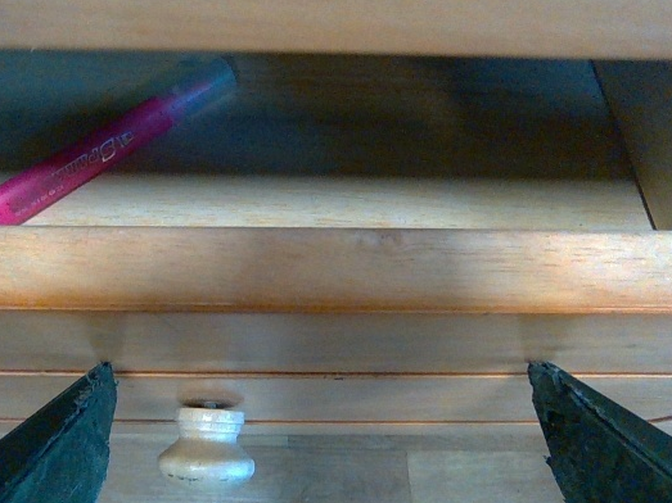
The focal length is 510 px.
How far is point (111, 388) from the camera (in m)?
0.091
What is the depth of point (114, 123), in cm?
20.1
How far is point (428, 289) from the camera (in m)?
0.075
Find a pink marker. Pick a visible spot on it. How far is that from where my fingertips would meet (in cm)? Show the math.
Where the fingertips would meet: pixel (313, 375), depth ≈ 10.0 cm
Pink marker: pixel (25, 195), depth ≈ 18.6 cm
Forward = object depth - fingertip depth = 18.6 - 10.0 = 8.6 cm
Right of the fingertips ≈ -9.8 cm
Down from the fingertips ≈ -4.6 cm
Total distance = sqrt(forward^2 + right^2 + down^2) = sqrt(8.6^2 + (-9.8)^2 + (-4.6)^2) = 13.8 cm
